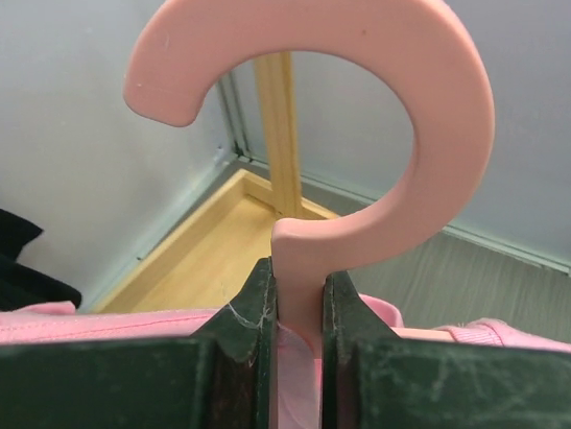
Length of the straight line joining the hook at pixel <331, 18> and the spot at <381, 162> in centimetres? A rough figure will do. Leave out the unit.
66
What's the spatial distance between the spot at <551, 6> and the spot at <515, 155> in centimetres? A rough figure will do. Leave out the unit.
20
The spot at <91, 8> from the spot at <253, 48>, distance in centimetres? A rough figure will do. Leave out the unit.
53
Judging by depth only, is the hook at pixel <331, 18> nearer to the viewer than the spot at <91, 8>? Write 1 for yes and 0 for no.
1
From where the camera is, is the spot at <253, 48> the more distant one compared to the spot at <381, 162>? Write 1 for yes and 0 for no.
0
